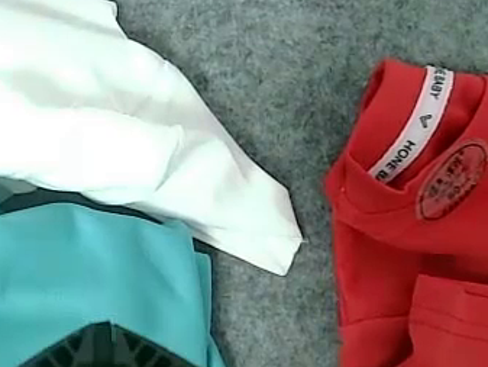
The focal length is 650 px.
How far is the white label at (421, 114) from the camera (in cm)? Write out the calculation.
Actual size ~ 4.8 cm
Opposite edges: (384, 182), (446, 70)
Apparent size = sqrt((446 - 384)**2 + (182 - 70)**2) = 128 px
Distance from the camera = focal length * actual size / apparent size = 650 * 4.8 / 128 = 24.4 cm
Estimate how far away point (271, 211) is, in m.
0.264
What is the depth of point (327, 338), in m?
0.274
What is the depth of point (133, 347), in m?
0.124
